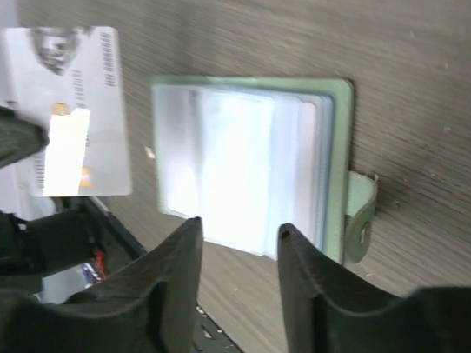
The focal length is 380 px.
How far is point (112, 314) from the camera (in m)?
0.052
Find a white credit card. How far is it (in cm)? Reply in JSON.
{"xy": [62, 59], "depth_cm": 17.7}
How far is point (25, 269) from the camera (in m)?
0.350
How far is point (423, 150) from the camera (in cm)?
15.2
